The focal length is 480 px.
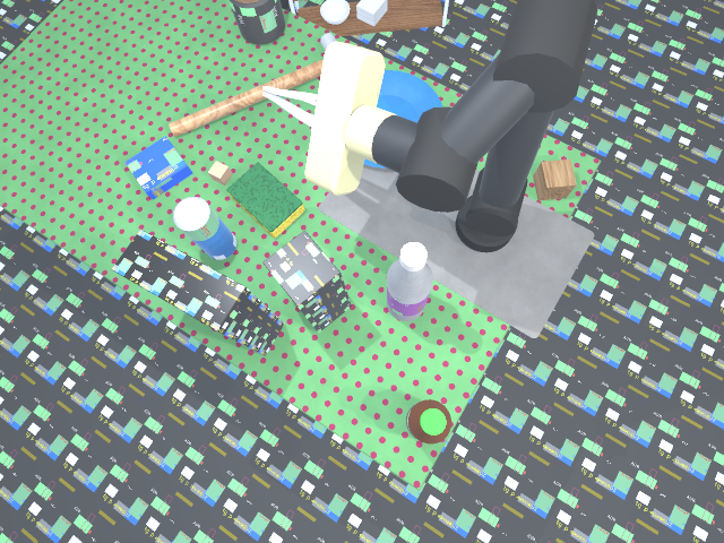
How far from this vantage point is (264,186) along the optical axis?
0.79 meters

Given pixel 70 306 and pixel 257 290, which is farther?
pixel 70 306

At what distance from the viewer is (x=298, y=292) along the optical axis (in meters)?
0.57

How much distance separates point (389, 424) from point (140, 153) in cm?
61.8

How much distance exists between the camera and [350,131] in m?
0.51

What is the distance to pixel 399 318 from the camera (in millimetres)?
729

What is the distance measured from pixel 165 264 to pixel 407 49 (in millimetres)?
1772

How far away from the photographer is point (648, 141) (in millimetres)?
1818

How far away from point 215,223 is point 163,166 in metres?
0.21

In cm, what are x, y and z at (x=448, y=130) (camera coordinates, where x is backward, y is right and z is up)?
(-44.7, 8.1, 13.2)

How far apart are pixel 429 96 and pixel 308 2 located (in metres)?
1.58

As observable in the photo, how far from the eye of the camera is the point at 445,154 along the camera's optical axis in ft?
1.46

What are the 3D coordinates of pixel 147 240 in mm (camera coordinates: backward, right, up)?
(-564, -255, 37)

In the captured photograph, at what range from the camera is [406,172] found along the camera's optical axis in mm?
456

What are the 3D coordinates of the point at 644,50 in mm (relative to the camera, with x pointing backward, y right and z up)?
(-1942, 1154, 904)

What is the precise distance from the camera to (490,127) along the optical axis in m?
0.43

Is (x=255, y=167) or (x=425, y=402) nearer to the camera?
(x=425, y=402)

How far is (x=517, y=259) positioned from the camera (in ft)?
2.50

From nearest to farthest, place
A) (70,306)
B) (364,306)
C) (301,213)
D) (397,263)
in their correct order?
(397,263) → (364,306) → (301,213) → (70,306)

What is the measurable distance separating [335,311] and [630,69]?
1.87 meters

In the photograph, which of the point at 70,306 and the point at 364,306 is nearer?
the point at 364,306

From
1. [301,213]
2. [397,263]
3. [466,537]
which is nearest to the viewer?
[397,263]

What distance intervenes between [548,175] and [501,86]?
1.243ft
